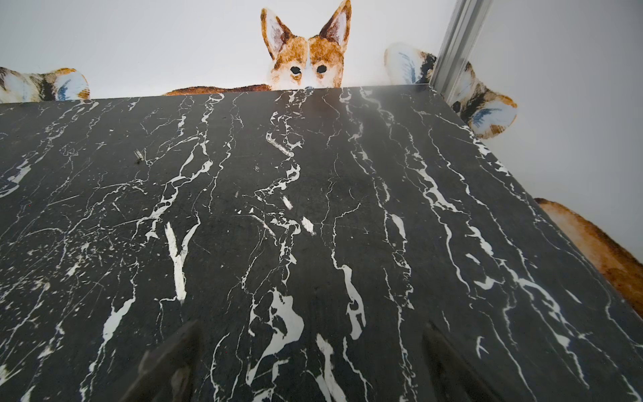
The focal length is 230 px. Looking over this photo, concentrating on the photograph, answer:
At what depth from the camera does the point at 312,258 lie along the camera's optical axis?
0.633ft

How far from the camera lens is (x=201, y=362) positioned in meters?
0.146

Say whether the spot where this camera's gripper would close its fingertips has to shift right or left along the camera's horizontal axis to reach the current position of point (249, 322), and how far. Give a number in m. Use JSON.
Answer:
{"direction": "left", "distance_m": 0.045}

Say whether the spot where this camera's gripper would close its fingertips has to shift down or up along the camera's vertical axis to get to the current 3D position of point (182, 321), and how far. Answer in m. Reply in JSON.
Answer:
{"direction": "down", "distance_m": 0.029}

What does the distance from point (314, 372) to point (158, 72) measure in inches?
19.22

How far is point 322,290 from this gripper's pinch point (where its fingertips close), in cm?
8.2

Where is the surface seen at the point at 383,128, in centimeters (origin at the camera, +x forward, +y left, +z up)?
(31.4, -10.0, 9.7)

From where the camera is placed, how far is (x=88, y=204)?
233mm

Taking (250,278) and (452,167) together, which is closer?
(250,278)

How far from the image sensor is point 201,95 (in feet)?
1.251

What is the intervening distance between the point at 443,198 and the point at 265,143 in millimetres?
217

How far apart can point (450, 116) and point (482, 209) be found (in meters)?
0.171

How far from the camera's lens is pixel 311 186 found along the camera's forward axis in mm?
245

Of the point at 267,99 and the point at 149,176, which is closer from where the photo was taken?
the point at 149,176

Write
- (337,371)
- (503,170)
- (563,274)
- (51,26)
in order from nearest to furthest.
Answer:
(337,371), (563,274), (503,170), (51,26)

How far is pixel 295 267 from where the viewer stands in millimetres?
188

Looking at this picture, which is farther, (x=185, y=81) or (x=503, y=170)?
(x=185, y=81)

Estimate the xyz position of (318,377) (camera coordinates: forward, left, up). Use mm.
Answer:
(142, -5, -102)

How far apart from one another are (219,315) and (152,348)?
0.147ft

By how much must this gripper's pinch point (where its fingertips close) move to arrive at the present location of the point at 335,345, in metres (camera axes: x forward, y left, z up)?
(0.057, -0.016, -0.039)

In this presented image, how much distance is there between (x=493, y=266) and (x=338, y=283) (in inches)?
5.08

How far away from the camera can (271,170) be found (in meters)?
0.263

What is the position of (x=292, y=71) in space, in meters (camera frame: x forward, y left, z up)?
(0.409, 0.035, 0.223)

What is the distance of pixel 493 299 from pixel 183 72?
0.518m

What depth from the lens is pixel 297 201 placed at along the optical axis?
0.233 m

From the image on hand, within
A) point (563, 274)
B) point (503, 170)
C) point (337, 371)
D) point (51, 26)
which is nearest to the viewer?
point (337, 371)

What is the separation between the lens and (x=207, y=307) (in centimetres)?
16.9
